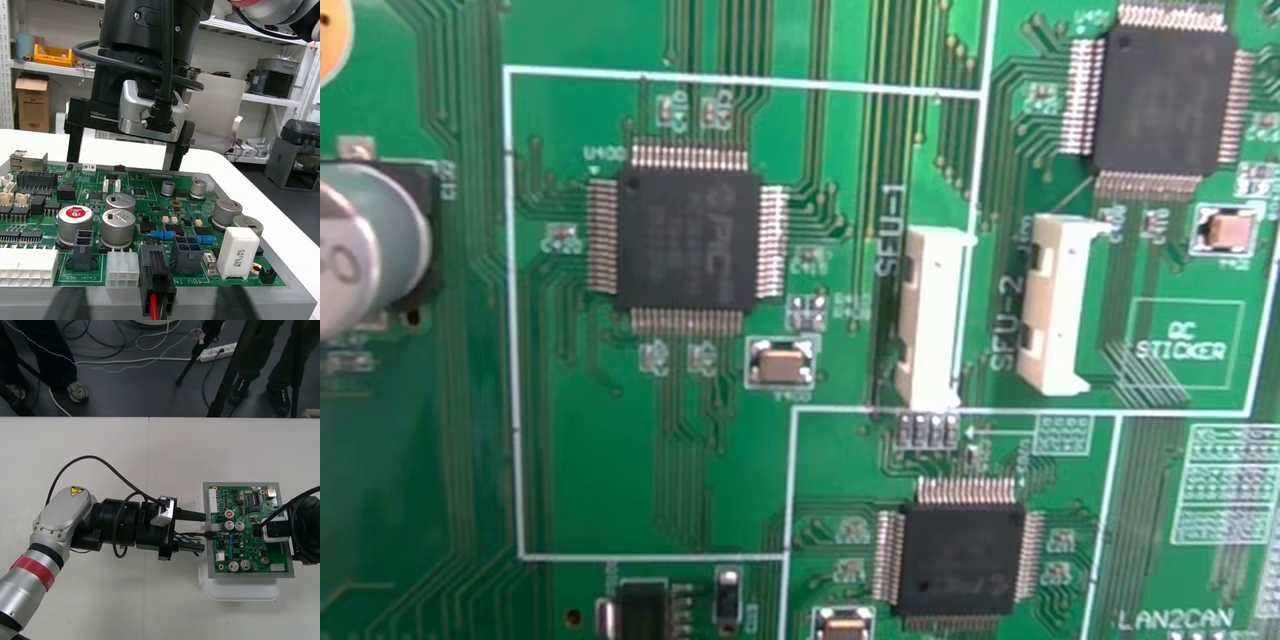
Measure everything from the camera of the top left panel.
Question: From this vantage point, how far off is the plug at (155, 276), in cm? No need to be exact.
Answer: 10 cm from the camera.

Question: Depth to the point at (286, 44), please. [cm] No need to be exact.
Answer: The point at (286, 44) sits about 297 cm away.

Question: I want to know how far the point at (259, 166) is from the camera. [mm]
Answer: It's 3158 mm away.

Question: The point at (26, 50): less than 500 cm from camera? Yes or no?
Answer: yes

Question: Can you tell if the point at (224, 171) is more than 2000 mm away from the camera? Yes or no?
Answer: no

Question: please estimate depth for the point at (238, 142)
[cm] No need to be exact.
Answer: Roughly 303 cm from the viewpoint.

